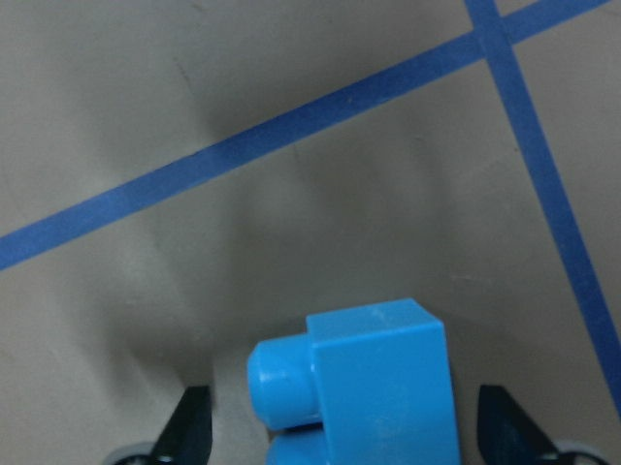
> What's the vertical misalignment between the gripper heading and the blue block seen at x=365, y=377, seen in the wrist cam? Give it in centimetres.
up by 2.1cm
